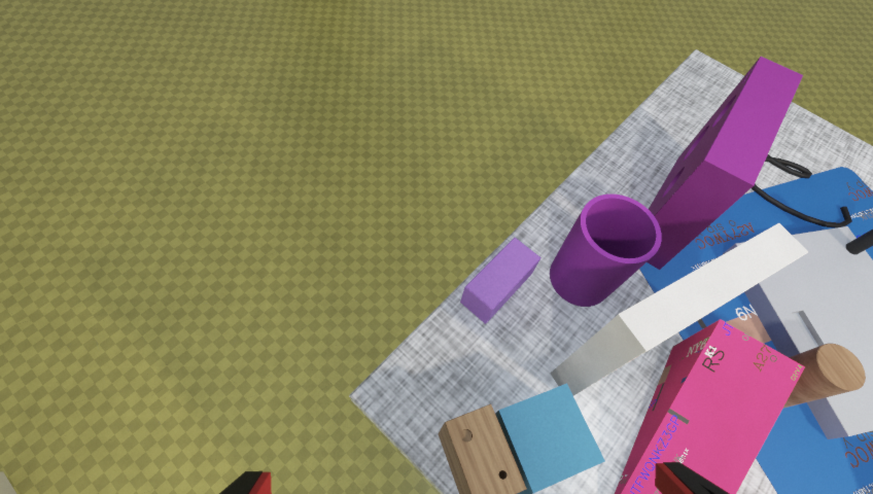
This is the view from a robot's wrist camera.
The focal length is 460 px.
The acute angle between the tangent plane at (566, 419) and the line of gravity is 90 degrees.
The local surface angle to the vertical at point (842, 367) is 90 degrees.
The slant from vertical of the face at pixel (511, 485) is 90 degrees.
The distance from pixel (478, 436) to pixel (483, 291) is 13.9 centimeters.
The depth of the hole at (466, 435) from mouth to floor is 0.4 centimeters.
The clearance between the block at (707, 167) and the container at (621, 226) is 3.4 centimeters.
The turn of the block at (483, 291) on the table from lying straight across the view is 47 degrees.
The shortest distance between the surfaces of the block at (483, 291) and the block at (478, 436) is 9.2 centimeters.
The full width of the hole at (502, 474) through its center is 0.6 centimeters.
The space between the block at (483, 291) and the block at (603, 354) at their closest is 7.8 centimeters.
